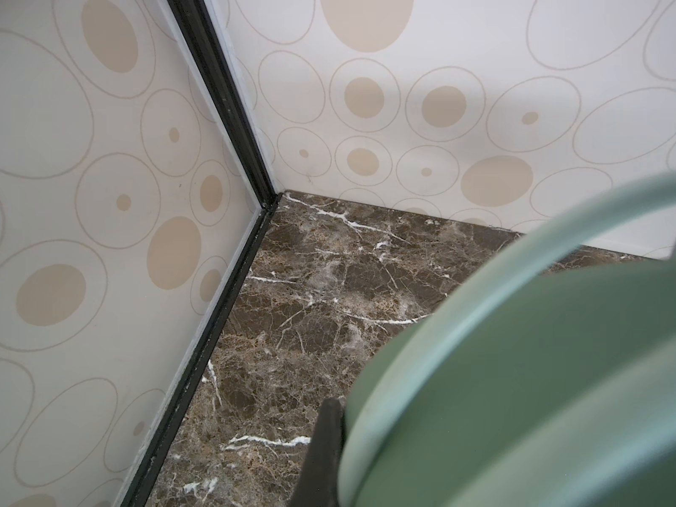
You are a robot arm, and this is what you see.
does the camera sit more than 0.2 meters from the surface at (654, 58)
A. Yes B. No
A
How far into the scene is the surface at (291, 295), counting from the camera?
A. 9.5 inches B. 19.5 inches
B
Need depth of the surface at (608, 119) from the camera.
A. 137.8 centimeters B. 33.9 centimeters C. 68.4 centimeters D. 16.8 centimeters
B
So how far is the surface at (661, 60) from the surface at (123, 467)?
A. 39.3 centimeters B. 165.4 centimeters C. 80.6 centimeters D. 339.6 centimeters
C
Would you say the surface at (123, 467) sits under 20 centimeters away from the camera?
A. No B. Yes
A
